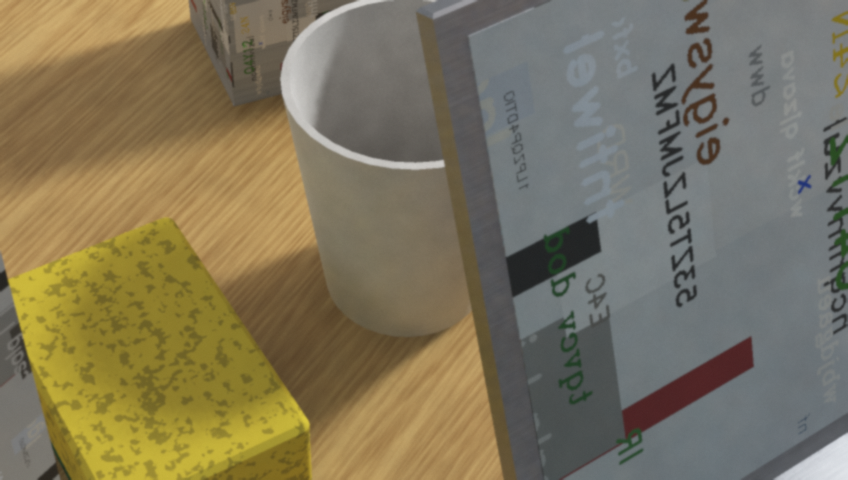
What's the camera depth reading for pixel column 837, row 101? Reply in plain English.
481 mm or so.

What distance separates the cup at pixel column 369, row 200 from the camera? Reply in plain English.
Estimated at 519 mm.

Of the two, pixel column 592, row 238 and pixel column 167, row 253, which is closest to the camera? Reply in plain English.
That's pixel column 592, row 238.

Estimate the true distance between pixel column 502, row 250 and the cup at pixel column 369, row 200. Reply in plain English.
Roughly 99 mm.

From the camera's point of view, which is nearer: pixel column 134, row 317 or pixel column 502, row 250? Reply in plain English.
Pixel column 502, row 250 is in front.

